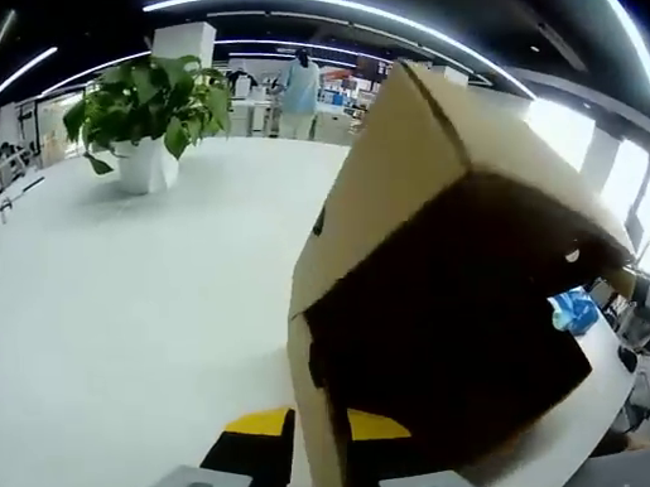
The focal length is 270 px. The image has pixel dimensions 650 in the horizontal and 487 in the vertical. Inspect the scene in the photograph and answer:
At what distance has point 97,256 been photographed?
0.29m

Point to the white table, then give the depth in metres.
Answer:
(92, 324), 0.198 metres

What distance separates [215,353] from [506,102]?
5.65 meters

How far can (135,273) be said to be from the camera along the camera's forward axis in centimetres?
27.7

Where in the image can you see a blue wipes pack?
(572, 313)

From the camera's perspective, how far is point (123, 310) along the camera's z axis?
22.5 centimetres

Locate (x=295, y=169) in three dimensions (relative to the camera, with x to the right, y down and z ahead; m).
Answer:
(-0.074, -0.195, 0.677)

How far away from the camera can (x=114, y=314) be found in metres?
0.22

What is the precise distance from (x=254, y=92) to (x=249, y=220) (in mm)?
5083

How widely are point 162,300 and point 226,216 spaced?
0.664ft

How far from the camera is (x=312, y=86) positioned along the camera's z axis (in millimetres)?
2313

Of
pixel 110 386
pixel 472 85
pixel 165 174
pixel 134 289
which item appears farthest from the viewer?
pixel 472 85

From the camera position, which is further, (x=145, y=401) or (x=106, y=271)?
(x=106, y=271)

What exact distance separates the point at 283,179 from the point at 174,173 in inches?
9.94

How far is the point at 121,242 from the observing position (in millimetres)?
322

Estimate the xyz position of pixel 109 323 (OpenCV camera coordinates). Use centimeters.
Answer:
(-23.3, 7.5, 20.6)

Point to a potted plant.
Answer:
(145,110)

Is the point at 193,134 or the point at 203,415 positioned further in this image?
the point at 193,134

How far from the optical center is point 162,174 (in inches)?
18.36

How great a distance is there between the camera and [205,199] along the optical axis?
464 millimetres

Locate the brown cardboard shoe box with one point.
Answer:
(446, 287)
